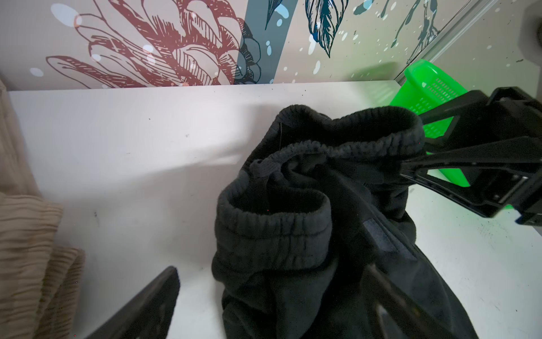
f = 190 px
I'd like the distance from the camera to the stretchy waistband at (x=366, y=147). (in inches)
7.0 in

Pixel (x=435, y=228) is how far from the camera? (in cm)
33.2 cm

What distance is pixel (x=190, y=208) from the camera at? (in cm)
19.6 cm

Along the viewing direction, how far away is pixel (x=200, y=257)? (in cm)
17.8 cm

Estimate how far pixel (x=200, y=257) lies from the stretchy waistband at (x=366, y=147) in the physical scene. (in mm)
183 mm

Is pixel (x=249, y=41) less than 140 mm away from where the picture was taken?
no

